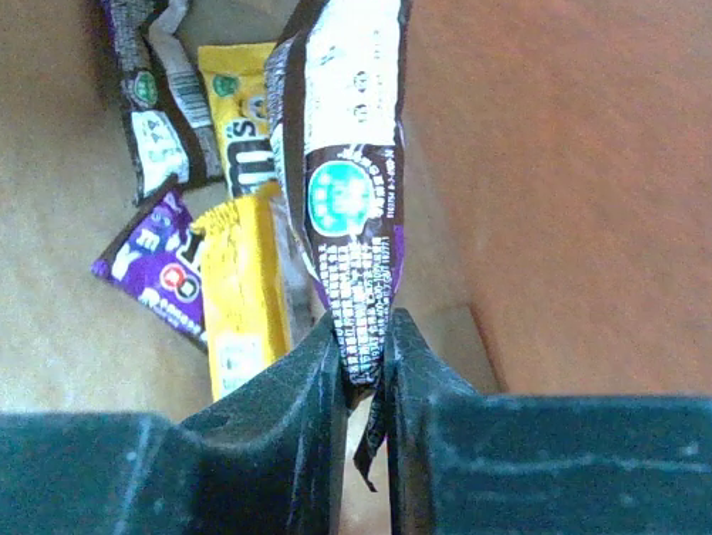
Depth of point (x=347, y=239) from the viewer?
116 mm.

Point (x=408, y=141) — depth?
307 mm.

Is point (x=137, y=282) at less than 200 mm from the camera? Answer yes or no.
No.

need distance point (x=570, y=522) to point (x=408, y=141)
291 mm.

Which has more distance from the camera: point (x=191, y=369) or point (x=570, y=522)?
Point (x=191, y=369).

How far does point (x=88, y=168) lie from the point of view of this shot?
257 mm.

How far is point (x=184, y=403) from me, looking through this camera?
292 mm.

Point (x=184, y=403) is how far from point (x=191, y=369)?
17 mm.

